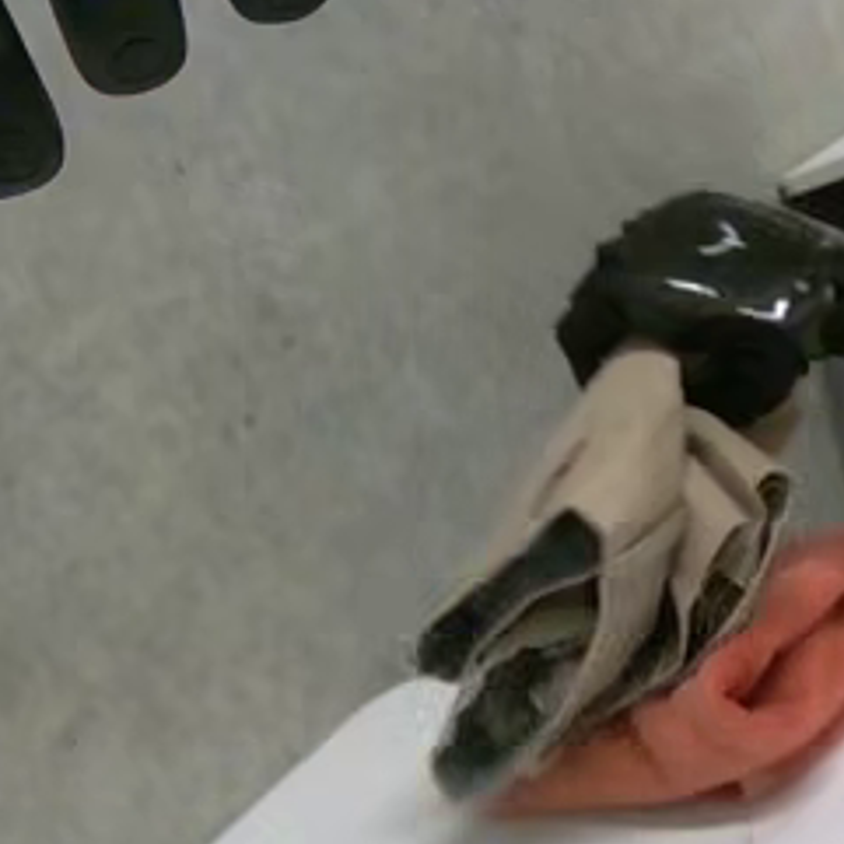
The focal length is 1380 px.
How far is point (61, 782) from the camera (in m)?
0.759
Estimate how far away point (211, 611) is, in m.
0.867
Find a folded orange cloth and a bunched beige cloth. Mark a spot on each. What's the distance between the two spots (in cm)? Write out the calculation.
Folded orange cloth: pixel (810, 656), depth ~ 58.7 cm
Bunched beige cloth: pixel (600, 576), depth ~ 54.5 cm
Gap across the image ~ 9.9 cm
Depth gap = 58.7 - 54.5 = 4.2 cm
Total distance = sqrt(gap across the image**2 + depth gap**2) = sqrt(9.9**2 + 4.2**2) = 10.8 cm
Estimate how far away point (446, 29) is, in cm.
121.0
